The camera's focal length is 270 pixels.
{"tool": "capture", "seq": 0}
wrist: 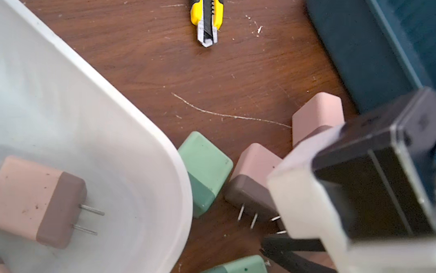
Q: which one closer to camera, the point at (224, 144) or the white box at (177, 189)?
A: the white box at (177, 189)
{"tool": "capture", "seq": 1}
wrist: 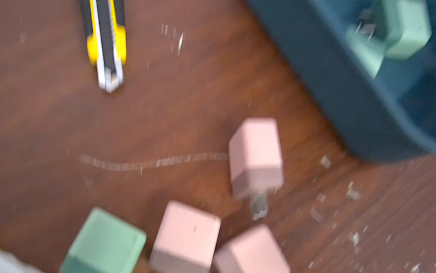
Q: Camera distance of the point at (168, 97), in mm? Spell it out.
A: two hundred thirty-three millimetres
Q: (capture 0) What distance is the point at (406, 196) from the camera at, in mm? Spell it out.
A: seventy-four millimetres
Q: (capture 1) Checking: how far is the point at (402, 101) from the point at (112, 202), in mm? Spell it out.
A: two hundred eighty-two millimetres
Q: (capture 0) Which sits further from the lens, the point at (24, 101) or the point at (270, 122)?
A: the point at (270, 122)
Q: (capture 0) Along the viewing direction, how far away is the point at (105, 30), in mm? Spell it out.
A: two hundred forty-six millimetres
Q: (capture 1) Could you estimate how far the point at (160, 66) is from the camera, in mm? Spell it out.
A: two hundred forty-one millimetres
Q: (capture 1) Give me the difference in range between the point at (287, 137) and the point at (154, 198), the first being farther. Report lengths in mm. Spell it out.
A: forty-nine millimetres
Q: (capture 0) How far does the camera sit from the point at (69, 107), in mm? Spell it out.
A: one hundred seventy-nine millimetres
